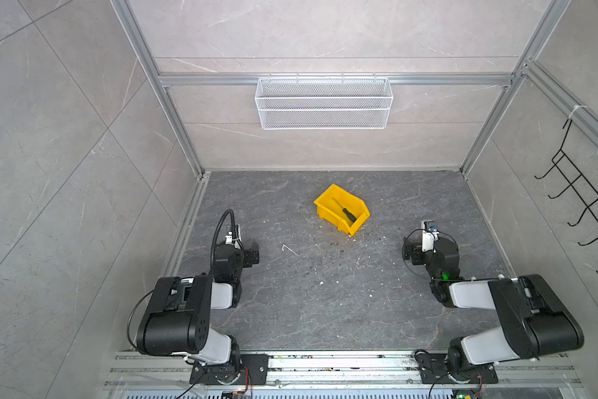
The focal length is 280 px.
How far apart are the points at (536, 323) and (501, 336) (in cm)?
8.8
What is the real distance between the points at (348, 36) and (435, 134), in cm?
53.5
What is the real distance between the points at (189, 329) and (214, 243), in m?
0.28
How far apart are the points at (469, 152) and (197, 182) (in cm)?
120.6
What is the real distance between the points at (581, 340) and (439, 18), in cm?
83.7
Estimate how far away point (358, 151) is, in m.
1.20
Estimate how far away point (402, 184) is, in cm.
119.2
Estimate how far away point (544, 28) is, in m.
0.82
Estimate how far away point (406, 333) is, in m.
0.81
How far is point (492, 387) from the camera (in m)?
0.72
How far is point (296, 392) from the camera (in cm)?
71.9
